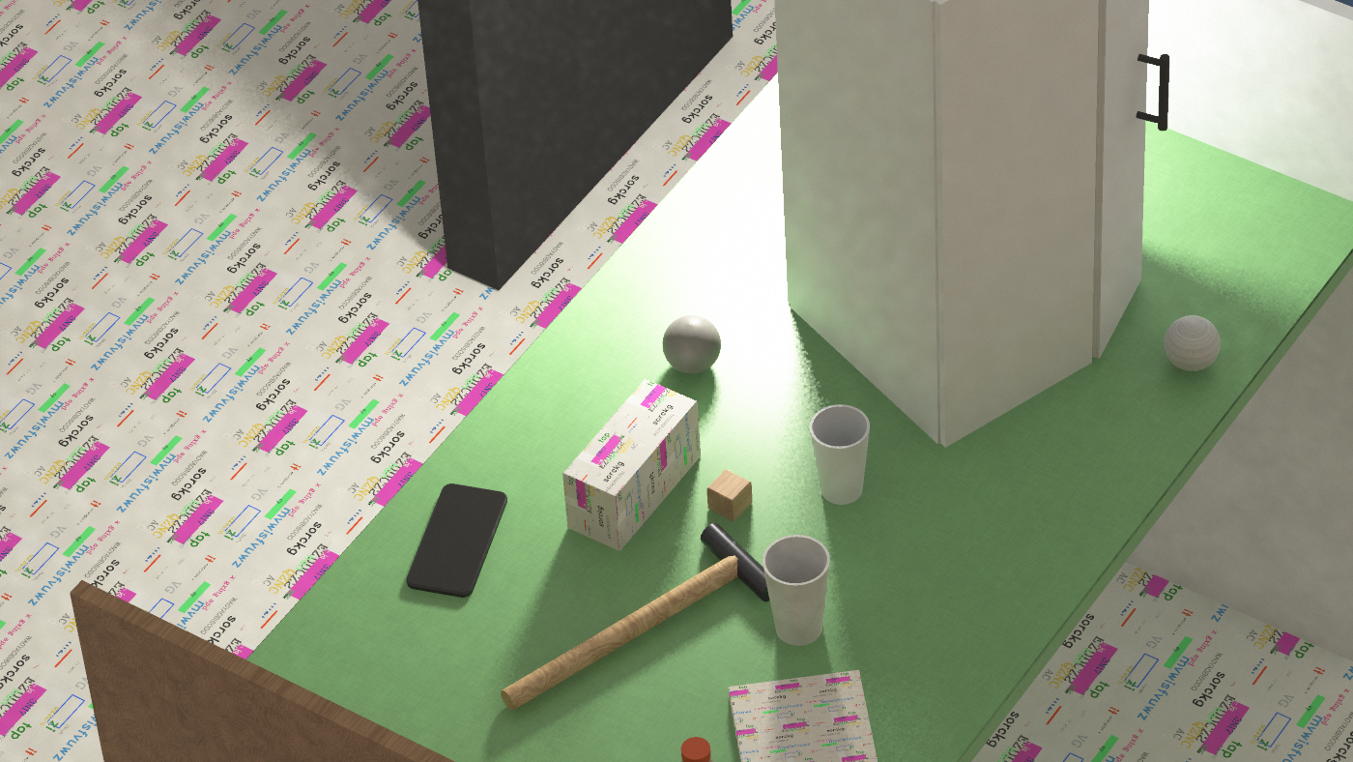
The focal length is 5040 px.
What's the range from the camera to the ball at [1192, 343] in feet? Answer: 18.5
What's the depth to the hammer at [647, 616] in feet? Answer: 17.8
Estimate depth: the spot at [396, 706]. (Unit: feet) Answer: 17.7
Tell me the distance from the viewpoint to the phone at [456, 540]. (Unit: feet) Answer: 18.2
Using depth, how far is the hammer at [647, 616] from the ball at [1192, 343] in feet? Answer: 2.3
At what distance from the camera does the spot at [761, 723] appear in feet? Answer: 17.5
